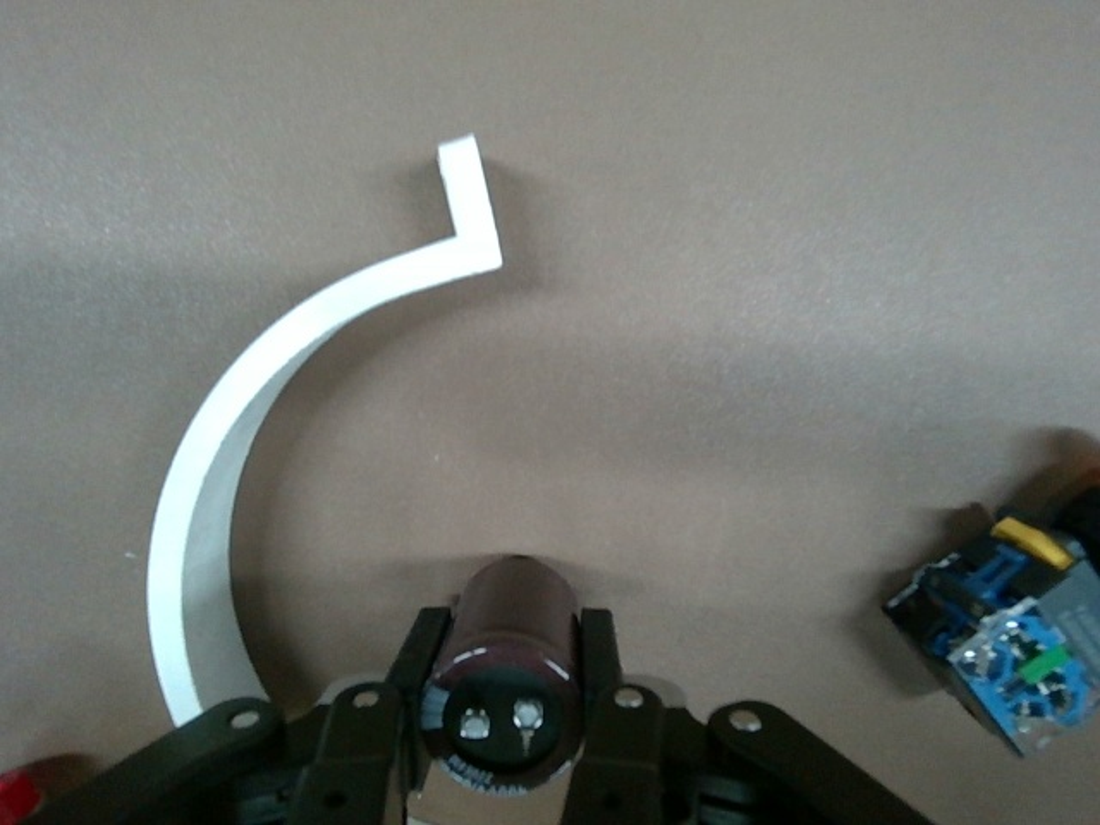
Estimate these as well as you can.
The estimated width of the capacitor at (x=511, y=640) is 2.8 cm.
The estimate for the length of the capacitor at (x=511, y=640) is 4.9 cm.
